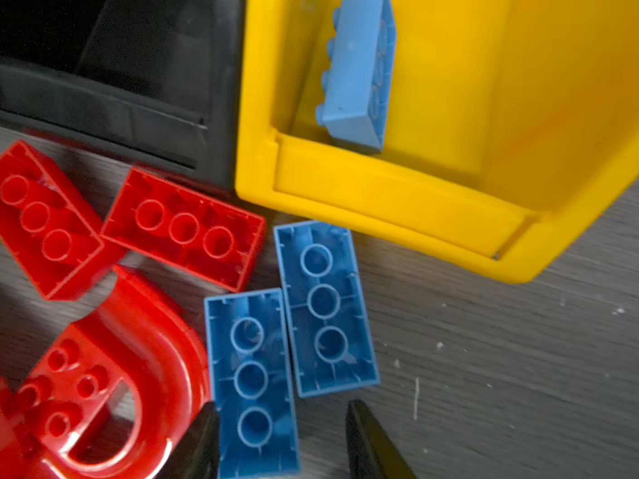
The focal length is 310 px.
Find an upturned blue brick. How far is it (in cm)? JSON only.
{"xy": [250, 367], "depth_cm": 12.2}
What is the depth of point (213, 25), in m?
0.089
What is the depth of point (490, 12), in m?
0.167
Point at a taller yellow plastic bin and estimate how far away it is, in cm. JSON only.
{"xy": [388, 192], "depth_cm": 11.2}
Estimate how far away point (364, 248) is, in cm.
15.0
